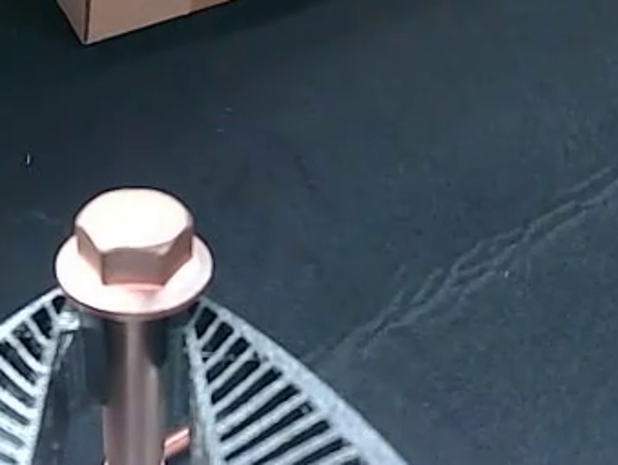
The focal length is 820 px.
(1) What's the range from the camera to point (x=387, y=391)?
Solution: 0.364 metres
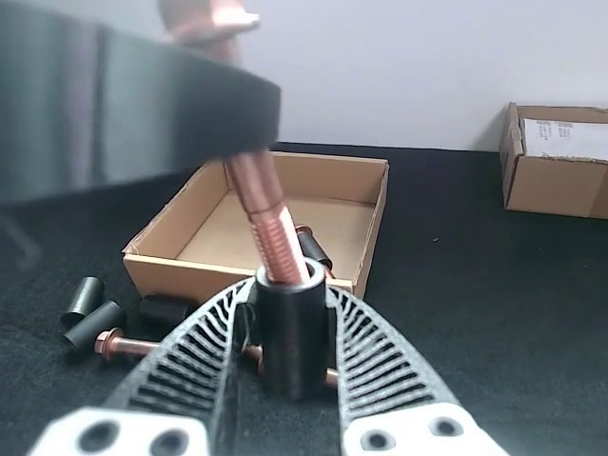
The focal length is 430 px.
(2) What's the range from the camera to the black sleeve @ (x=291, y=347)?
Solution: 0.119 metres
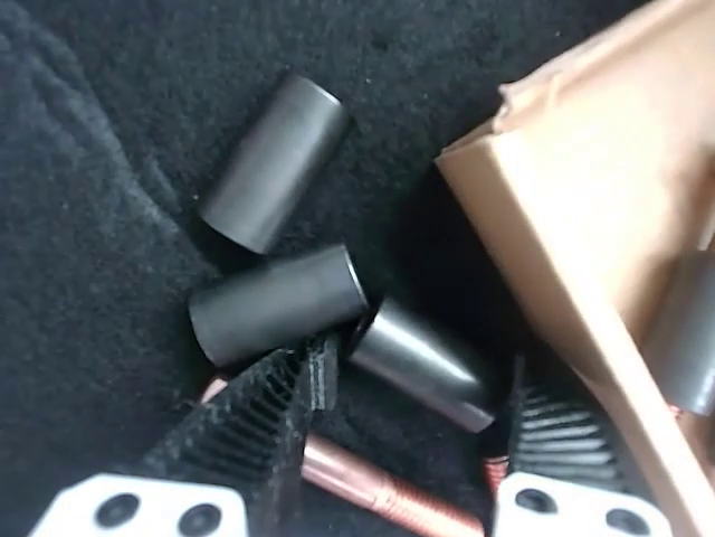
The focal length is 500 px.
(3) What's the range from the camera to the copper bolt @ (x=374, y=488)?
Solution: 0.116 metres
